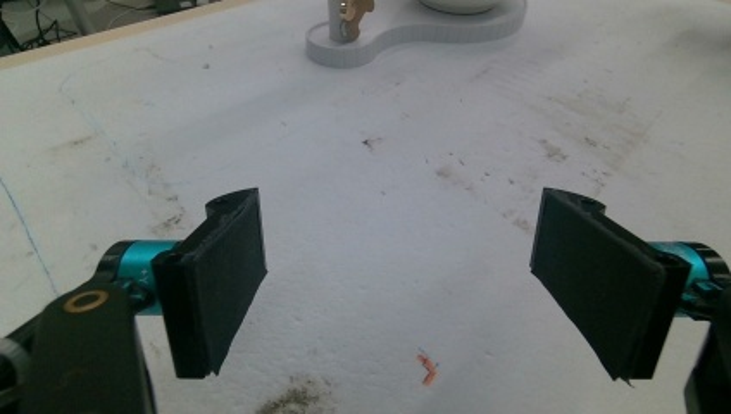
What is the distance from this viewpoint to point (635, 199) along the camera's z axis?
21.1 cm

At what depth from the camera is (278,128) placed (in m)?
0.242

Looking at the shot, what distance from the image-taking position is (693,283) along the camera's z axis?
73 millimetres

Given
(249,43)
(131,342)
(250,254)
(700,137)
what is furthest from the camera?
(249,43)

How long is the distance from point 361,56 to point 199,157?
6.09 inches

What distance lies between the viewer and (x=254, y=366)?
142mm

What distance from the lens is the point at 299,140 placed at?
0.768 ft

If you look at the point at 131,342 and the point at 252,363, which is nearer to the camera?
the point at 131,342

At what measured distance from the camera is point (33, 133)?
0.755 feet

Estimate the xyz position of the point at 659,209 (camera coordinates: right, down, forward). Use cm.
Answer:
(16.3, 0.1, 20.6)

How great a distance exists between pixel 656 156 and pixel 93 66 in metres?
0.408

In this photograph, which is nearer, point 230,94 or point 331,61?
point 230,94

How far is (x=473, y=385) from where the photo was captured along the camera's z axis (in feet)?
0.459

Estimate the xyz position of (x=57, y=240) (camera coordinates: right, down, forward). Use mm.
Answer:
(-147, 16, 177)

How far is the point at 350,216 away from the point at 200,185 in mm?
85

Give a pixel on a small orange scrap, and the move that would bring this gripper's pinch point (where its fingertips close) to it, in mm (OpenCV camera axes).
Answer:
(431, 371), offset (16, 56, 29)

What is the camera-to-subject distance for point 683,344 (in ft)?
0.503

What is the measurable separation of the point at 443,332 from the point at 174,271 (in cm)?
11.6
